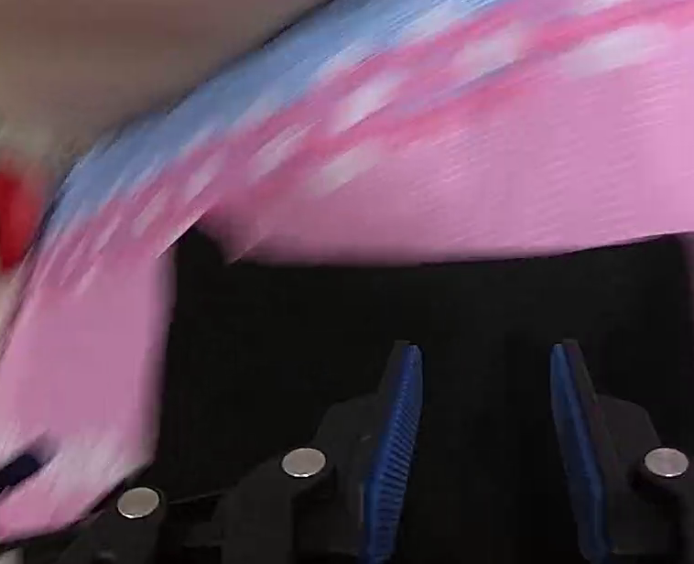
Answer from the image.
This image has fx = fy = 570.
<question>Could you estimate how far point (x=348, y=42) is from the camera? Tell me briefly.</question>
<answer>Estimated at 44 cm.</answer>
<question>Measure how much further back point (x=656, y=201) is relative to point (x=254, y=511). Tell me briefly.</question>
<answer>Close to 14 cm.</answer>
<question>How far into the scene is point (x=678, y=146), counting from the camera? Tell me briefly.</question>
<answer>22 cm from the camera.</answer>
